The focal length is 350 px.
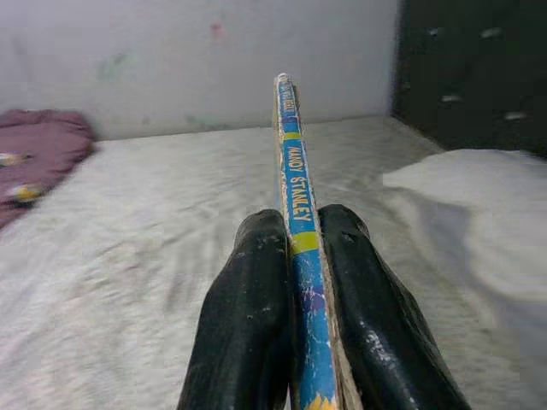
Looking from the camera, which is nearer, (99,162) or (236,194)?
(236,194)

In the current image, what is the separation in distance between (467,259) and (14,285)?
2.636ft

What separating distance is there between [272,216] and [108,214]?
899 millimetres

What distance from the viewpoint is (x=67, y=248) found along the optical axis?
765 millimetres

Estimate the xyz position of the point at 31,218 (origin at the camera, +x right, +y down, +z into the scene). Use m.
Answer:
(-0.625, 0.038, 0.895)

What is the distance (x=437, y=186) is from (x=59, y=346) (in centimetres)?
68.8

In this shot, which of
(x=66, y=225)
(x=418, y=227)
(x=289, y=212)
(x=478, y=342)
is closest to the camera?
(x=289, y=212)

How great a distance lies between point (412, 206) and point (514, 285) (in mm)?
257

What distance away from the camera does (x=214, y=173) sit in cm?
105.9

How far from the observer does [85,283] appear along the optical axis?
0.658 metres

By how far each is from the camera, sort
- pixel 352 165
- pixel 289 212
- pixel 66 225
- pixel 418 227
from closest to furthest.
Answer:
pixel 289 212, pixel 418 227, pixel 66 225, pixel 352 165

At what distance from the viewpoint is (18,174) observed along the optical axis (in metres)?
1.065

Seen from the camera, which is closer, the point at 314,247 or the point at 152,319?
the point at 314,247

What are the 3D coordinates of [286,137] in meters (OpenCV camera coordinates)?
(0.005, -0.025, 0.130)

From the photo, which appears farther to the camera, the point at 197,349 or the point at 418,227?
the point at 418,227

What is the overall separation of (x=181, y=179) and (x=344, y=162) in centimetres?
49.6

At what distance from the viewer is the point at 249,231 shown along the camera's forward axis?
8.2cm

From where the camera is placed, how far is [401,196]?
712 millimetres

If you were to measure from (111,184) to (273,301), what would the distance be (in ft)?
3.586

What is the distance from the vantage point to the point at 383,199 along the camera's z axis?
79.2 centimetres

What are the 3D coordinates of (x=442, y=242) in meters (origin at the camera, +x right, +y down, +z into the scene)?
(0.286, 0.066, 0.590)

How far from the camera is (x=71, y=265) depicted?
0.710m

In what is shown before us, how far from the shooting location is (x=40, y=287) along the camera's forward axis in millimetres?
658
